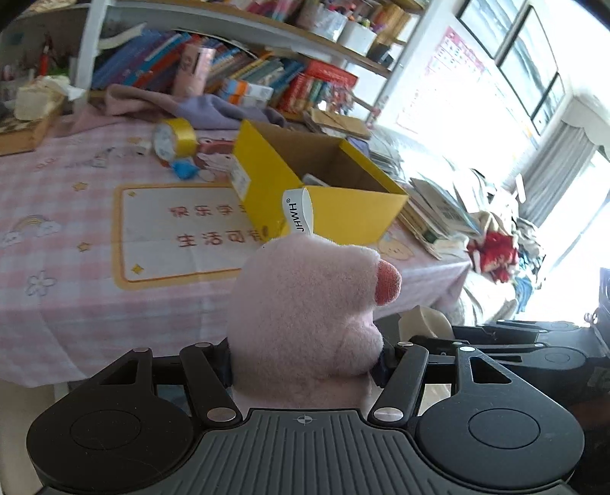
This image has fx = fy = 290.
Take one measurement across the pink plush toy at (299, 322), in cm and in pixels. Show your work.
Actual span ≈ 5.5 cm
Edge pixels: (227, 322), (373, 322)
Span in pixels = 373 − 227 = 146 px
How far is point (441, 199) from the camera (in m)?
0.689
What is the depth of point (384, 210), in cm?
46.4
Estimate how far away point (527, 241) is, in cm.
233.7
